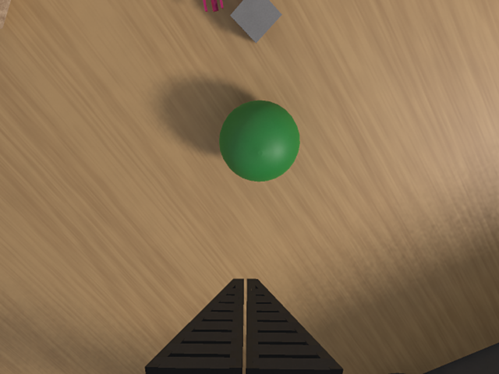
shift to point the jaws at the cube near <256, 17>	7 mm to the right and 100 mm up
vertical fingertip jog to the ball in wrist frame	14 mm up
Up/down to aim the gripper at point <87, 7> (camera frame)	up
